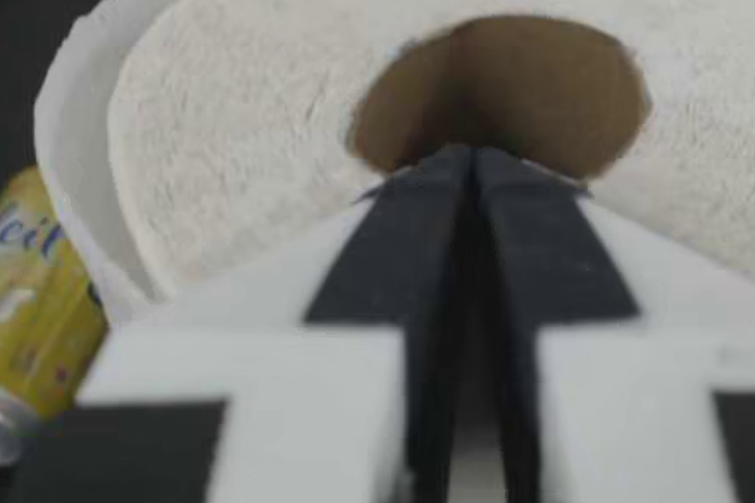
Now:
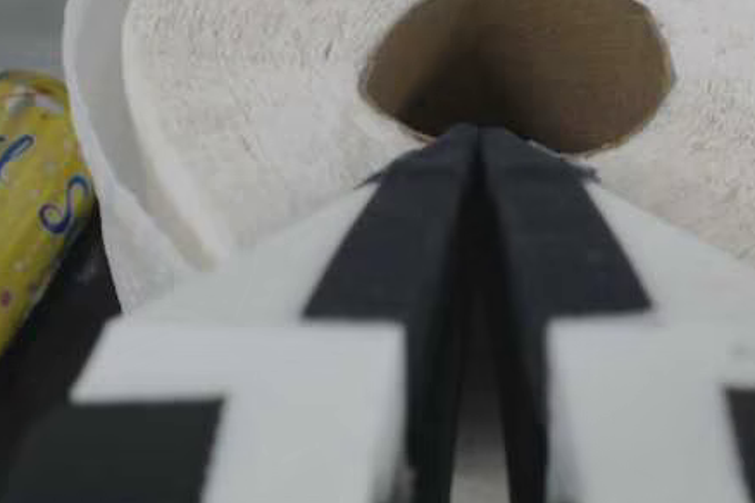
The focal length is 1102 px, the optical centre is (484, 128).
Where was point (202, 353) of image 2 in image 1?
on the gripper
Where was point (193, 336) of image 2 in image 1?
on the gripper
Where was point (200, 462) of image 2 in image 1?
on the gripper
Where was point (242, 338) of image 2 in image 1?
on the gripper
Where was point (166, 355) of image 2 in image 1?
on the gripper
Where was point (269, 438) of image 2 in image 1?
on the gripper
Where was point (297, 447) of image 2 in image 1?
on the gripper
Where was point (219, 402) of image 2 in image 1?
on the gripper
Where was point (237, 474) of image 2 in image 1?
on the gripper
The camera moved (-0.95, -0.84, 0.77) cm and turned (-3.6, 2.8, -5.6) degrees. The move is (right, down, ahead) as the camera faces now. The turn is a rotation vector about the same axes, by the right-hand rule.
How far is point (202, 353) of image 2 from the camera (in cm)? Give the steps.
Same point in image 1: it moves with the camera, so can't triangulate
Estimated depth ≈ 6.6 cm
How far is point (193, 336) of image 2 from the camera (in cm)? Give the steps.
Same point in image 1: it moves with the camera, so can't triangulate
Estimated depth ≈ 6.8 cm
